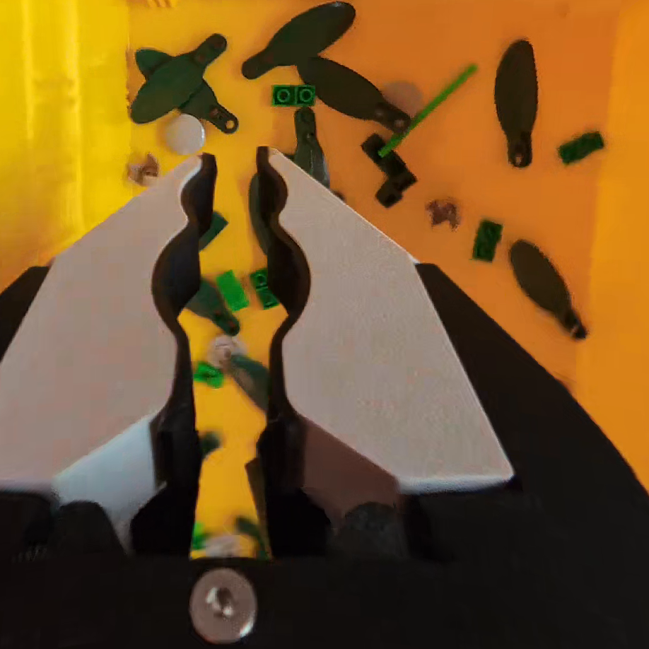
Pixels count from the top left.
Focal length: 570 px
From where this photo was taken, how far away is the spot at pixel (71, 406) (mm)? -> 72 mm
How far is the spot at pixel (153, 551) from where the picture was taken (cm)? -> 24.3 cm
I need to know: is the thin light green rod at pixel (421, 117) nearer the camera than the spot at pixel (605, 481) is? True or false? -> false
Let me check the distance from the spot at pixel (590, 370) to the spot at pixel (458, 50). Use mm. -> 137 mm
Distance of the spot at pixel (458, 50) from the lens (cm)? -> 20.7 cm
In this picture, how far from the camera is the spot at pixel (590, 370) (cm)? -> 25.3 cm
